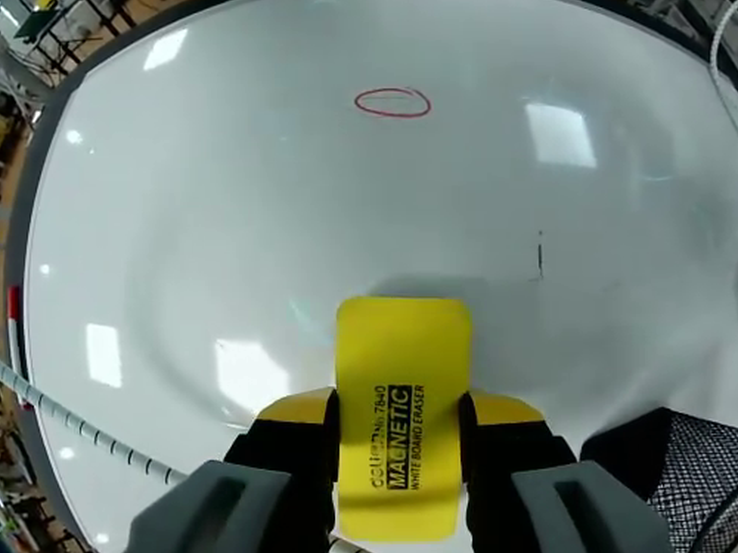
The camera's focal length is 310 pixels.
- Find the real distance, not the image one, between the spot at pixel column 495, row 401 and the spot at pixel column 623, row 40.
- That's roughly 307 millimeters.
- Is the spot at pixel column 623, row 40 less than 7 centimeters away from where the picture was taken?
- No.
